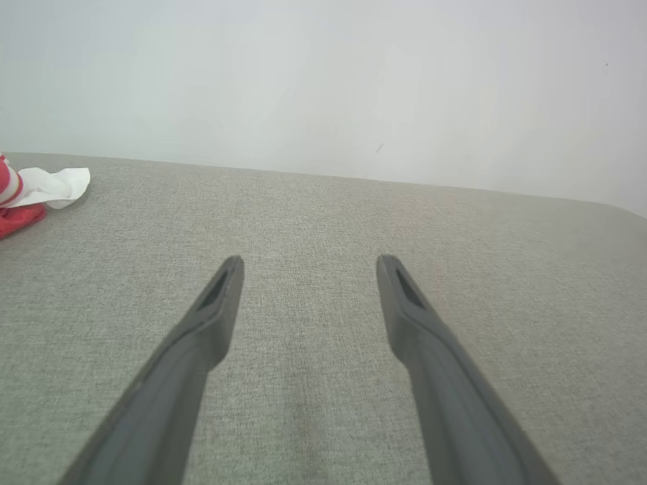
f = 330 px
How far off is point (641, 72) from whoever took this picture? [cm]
about 60.9 cm
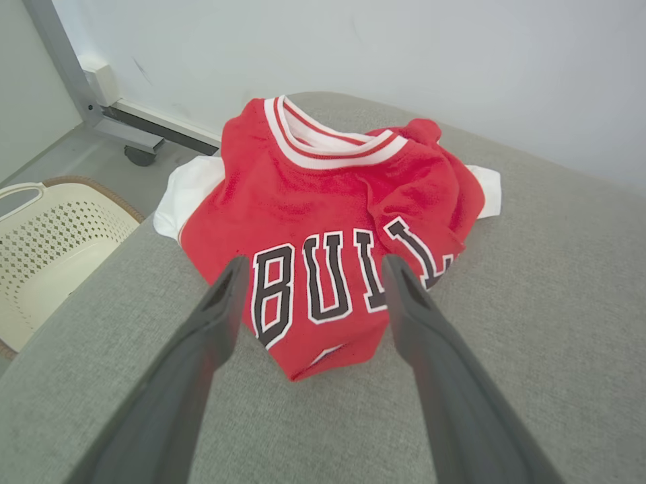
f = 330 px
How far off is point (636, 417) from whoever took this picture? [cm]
about 19.0 cm
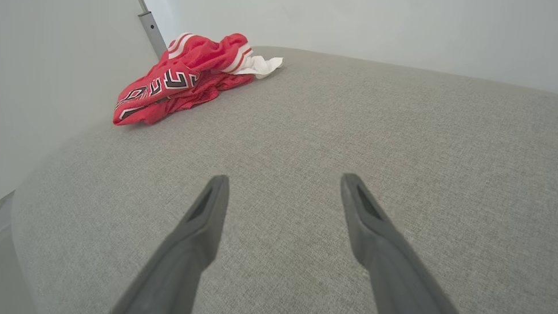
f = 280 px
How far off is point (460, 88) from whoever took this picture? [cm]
about 30.0 cm
